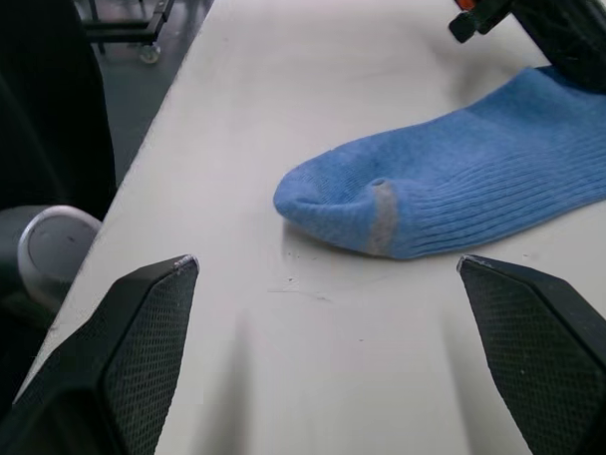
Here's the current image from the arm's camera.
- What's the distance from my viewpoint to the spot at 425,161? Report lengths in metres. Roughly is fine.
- About 0.18 m.
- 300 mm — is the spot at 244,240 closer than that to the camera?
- Yep.
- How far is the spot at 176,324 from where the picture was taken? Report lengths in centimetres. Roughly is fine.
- About 9 cm.
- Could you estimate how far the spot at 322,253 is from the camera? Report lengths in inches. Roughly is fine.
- About 6 in.
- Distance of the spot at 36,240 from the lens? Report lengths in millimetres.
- About 285 mm.
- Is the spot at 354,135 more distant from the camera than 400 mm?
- Nope.
